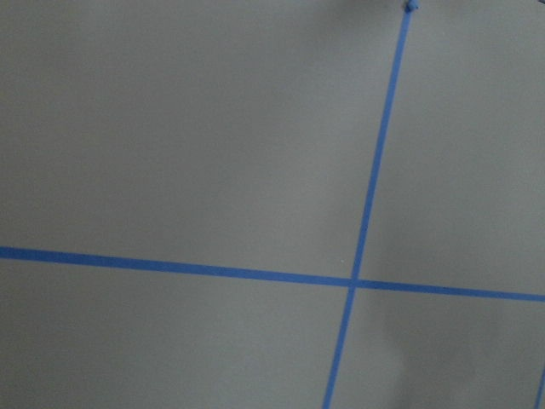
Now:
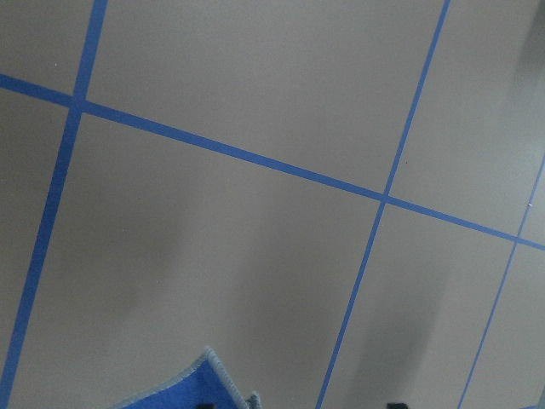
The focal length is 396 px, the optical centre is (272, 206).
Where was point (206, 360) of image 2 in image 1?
out of view
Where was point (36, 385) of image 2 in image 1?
out of view
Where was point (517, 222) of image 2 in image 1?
out of view
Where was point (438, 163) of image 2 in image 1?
out of view
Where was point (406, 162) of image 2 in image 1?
out of view
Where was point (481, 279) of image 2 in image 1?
out of view
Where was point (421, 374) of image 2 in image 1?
out of view
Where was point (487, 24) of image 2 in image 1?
out of view
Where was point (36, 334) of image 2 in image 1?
out of view
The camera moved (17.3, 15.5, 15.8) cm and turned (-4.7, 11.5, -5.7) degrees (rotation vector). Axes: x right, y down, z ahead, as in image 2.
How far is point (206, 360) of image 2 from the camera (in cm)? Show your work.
In image 1: out of view, so can't triangulate
Estimated depth ≈ 28.0 cm
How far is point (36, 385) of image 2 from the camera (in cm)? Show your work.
In image 1: out of view, so can't triangulate
Estimated depth ≈ 35.9 cm
